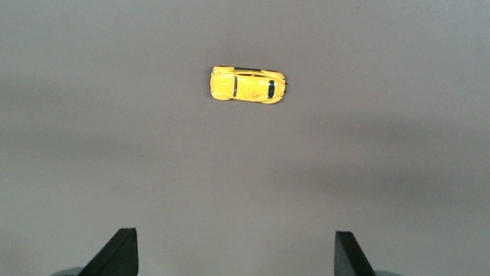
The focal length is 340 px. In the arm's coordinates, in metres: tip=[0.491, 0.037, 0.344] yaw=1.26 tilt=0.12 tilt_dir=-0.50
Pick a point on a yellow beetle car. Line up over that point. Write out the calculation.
Yellow beetle car: at (244, 84)
Where the gripper would land: (256, 104)
Offset right in the picture ≈ -0.015 m
Offset up in the picture ≈ 0.031 m
Picture right, in the arm's axes = (cos(yaw), sin(yaw)) = (cos(1.26), sin(1.26)) = (0.306, 0.952)
Picture up, in the arm's axes = (-sin(yaw), cos(yaw)) = (-0.952, 0.306)
Move = offset right × picture right + offset up × picture up = -0.015 × (0.306, 0.952) + 0.031 × (-0.952, 0.306) = (-0.034, -0.005) m
New position = tip + move = (0.491, 0.037) + (-0.034, -0.005) = (0.457, 0.032) m
Length of the move = √((-0.034)² + (-0.005)²) = 0.034 m
Lined up already (within 0.02 m)? 0.034 ≥ 0.02, so no
